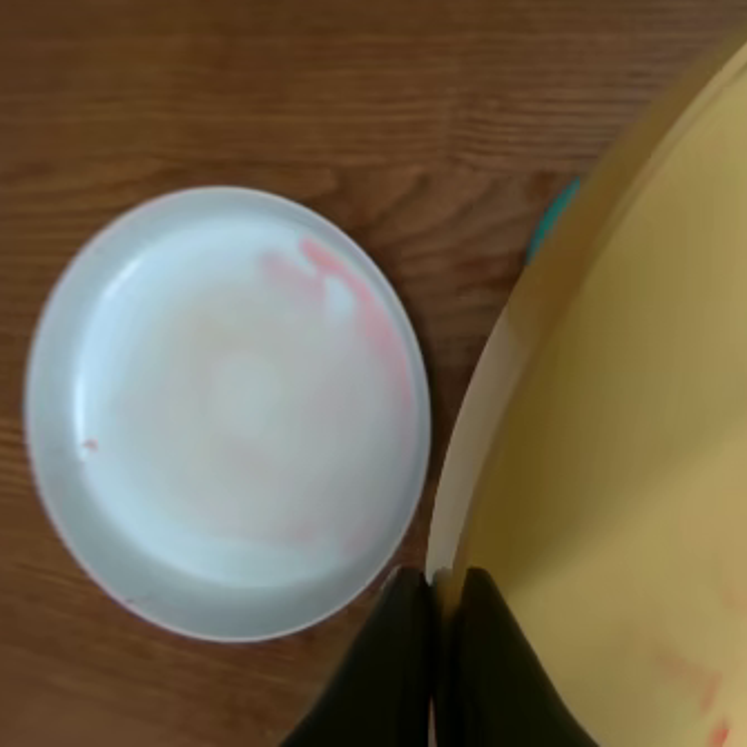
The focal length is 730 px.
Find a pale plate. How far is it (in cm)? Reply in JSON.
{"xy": [226, 411], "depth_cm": 31.4}
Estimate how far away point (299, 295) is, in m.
0.301
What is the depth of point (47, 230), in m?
0.340
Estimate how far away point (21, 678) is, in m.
0.350
